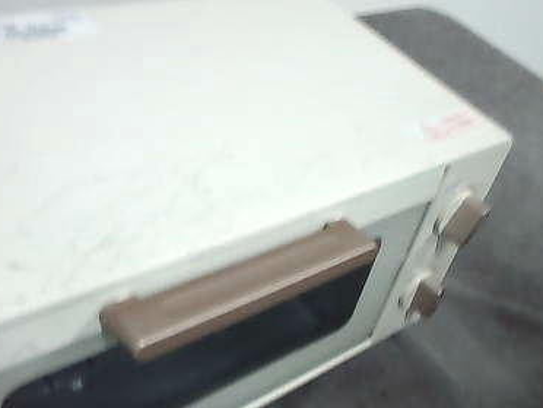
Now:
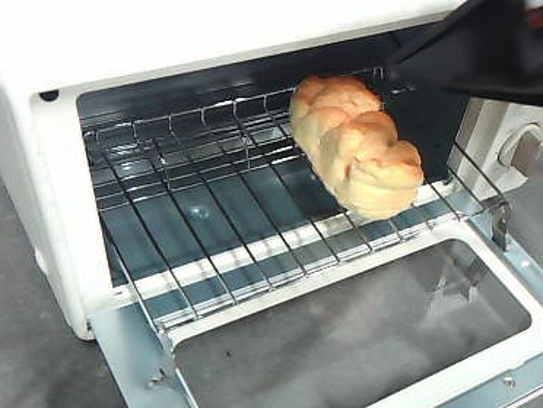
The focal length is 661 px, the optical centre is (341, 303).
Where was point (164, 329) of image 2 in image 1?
out of view
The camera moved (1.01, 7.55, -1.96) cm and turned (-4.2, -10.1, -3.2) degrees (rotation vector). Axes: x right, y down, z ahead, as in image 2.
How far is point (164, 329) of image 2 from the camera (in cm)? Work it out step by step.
Match in image 1: out of view, so can't triangulate
Depth by eye ≈ 38.5 cm
